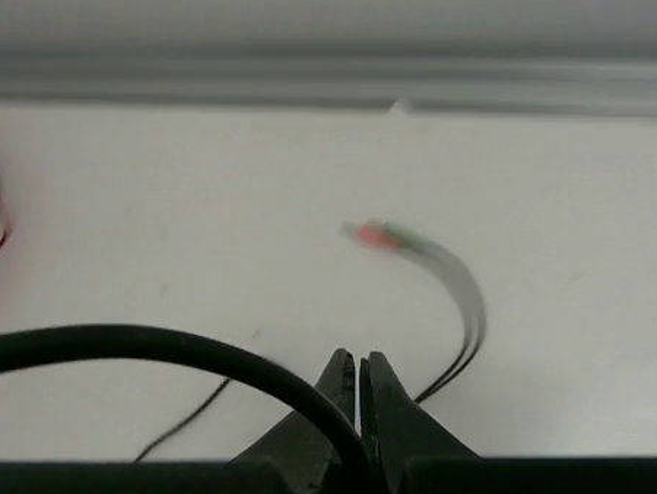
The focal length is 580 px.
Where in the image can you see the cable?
[111, 342]

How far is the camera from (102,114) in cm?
54.1

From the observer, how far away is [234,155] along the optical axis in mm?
482

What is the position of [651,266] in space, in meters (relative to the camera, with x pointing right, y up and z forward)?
(0.210, -0.013, 0.358)

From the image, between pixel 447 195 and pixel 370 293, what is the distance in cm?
9.1

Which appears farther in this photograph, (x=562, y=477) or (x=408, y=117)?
(x=408, y=117)

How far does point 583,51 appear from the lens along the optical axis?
427 millimetres

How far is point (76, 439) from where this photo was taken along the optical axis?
0.434 m

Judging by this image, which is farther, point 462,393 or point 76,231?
point 76,231

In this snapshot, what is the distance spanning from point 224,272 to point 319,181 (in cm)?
10.1

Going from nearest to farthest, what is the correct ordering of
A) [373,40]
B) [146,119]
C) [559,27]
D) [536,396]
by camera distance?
1. [536,396]
2. [559,27]
3. [373,40]
4. [146,119]

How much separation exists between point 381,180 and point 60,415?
11.97 inches

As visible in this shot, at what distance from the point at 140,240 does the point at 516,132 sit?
0.307 meters

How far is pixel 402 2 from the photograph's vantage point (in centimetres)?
42.4

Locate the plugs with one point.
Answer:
(378,234)

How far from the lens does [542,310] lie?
368 millimetres

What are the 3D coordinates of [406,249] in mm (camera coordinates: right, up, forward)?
(56, -2, 410)

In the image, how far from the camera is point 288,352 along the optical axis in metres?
0.409

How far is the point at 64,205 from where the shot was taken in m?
0.514
